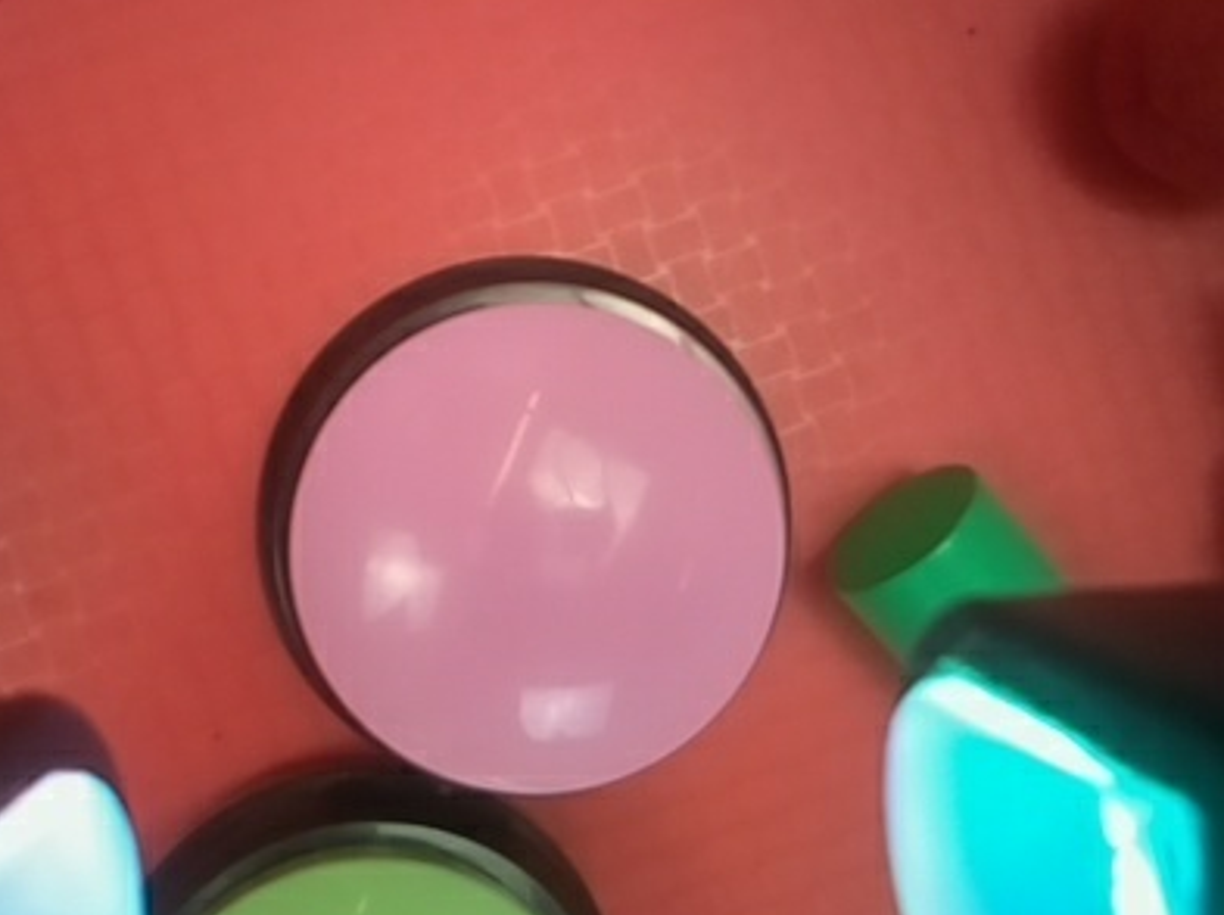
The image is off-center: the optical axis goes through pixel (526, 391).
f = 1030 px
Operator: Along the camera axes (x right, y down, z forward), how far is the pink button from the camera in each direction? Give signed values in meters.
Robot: [0.001, 0.026, 0.143]
